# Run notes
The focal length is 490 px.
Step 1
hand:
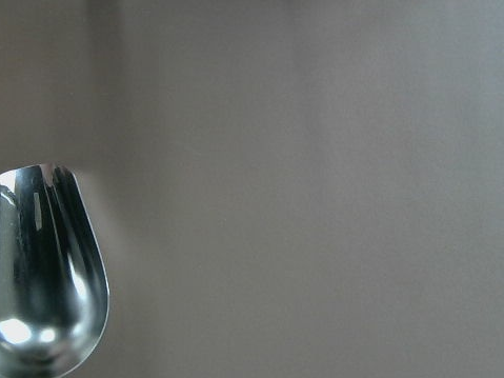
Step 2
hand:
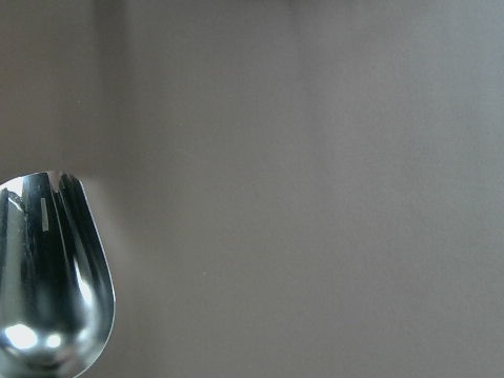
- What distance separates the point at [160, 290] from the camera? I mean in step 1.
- 35.9 centimetres.
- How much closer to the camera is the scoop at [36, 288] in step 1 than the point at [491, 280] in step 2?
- 5.0 centimetres.
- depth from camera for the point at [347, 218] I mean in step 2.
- 37.2 centimetres.
